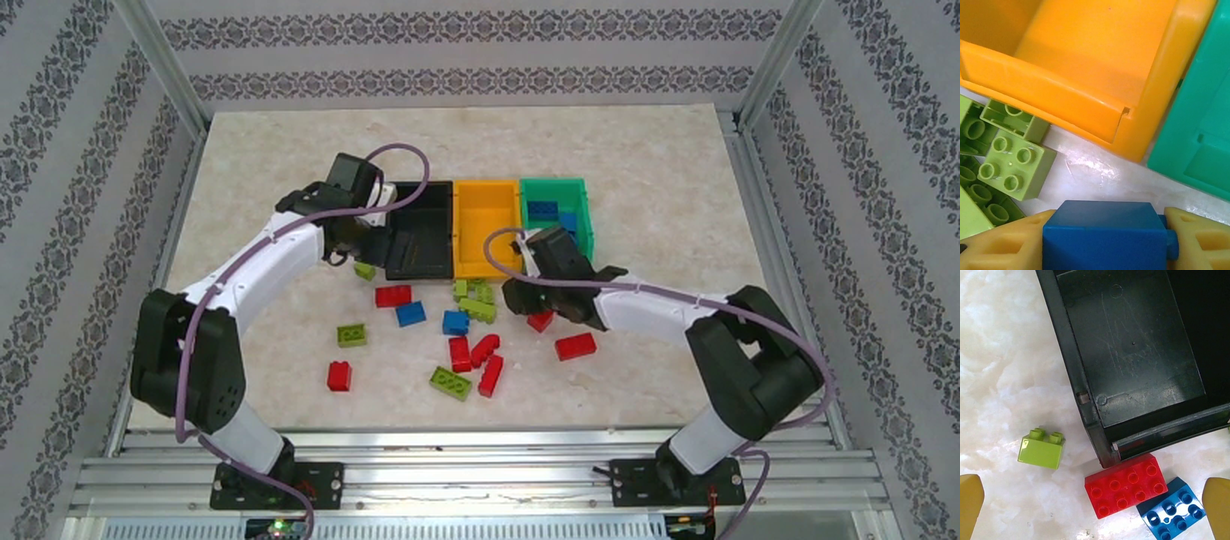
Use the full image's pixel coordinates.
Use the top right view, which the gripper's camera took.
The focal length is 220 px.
- I want to know how far the blue brick seen at (x=1105, y=236) is from pixel (x=1150, y=197). Use inches.
- 2.7 inches.
- Hey, which is nearer the camera, pixel (x=1165, y=258) or pixel (x=1049, y=92)?
- Pixel (x=1165, y=258).
- Checking: how far is pixel (x=1211, y=126) from pixel (x=1158, y=92), in inches?
- 2.6 inches.
- How far away from the viewer does the blue brick seen at (x=1105, y=236) sit, in inches?
- 2.6 inches.
